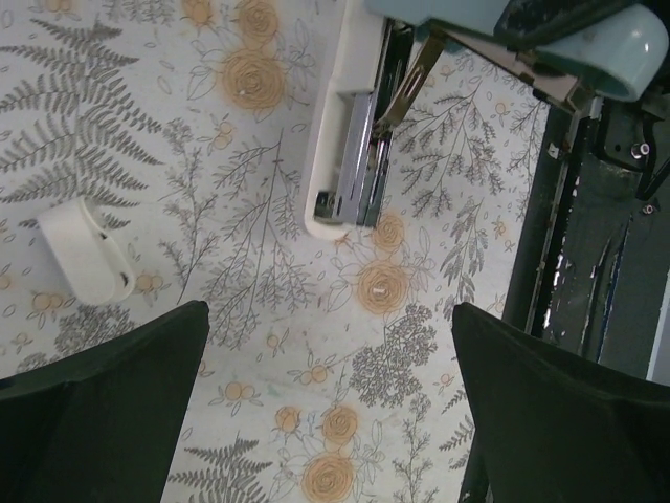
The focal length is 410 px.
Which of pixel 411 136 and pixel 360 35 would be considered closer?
pixel 360 35

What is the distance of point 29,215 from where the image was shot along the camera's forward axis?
0.25 meters

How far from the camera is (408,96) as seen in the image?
0.505 feet

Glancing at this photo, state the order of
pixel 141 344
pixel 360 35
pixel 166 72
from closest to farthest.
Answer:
1. pixel 141 344
2. pixel 360 35
3. pixel 166 72

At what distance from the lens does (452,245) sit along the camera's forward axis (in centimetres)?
31.9

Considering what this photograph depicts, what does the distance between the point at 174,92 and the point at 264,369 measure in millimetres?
196

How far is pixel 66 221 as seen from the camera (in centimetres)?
22.4

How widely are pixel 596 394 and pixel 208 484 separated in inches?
11.16

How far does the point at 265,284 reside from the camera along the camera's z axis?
11.20 inches

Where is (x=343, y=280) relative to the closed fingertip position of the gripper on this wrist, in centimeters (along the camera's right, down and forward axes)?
(0.9, -0.2, 14.9)

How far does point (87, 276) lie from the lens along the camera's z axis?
0.729 feet

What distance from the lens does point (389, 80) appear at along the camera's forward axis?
0.539 ft

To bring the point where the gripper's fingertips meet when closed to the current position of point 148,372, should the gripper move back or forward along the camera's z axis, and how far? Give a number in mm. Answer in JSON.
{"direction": "back", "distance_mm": 46}

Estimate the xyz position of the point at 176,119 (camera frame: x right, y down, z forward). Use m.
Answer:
(-0.106, -0.090, 0.266)

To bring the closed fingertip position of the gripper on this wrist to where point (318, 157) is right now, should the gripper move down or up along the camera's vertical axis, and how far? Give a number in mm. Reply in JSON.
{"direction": "up", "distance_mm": 60}

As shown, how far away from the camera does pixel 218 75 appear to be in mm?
272

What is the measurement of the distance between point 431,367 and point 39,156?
305mm

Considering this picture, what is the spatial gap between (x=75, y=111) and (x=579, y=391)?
0.973ft

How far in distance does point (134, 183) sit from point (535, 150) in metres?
0.31

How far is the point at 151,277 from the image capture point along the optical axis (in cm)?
26.6

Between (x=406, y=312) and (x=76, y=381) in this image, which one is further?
(x=406, y=312)

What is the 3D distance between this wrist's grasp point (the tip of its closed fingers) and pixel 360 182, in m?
0.05

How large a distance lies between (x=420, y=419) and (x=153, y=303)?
0.708 feet

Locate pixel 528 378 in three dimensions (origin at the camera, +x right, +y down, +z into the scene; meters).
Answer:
(0.043, 0.027, 0.091)

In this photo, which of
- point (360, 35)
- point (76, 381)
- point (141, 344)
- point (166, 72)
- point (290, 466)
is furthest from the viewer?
point (290, 466)

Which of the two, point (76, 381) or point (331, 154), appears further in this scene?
point (331, 154)

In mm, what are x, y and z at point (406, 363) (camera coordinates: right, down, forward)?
(53, 81, 313)
